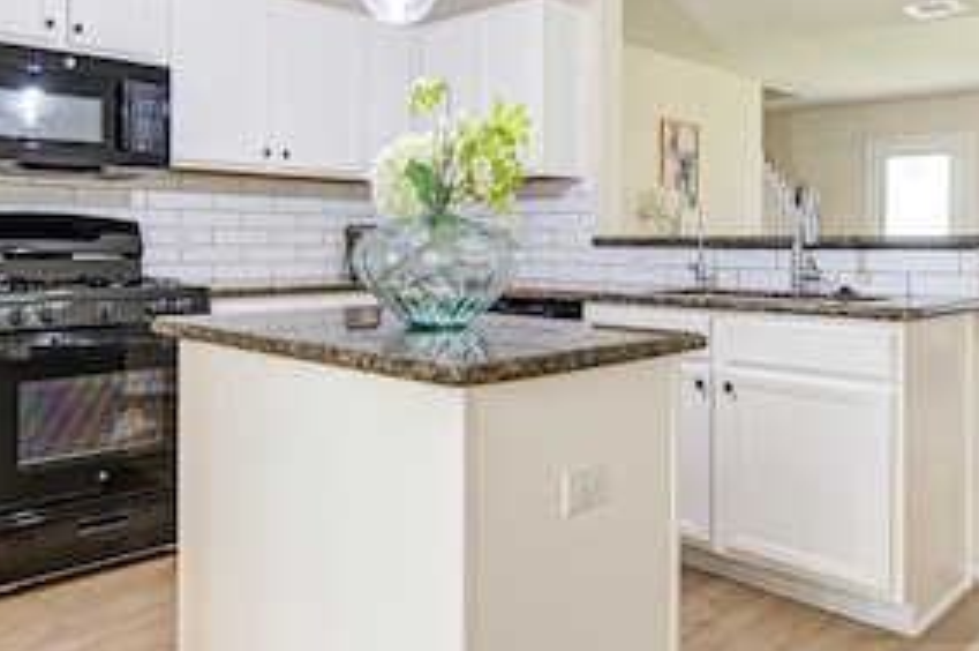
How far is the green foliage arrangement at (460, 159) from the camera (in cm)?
182.9
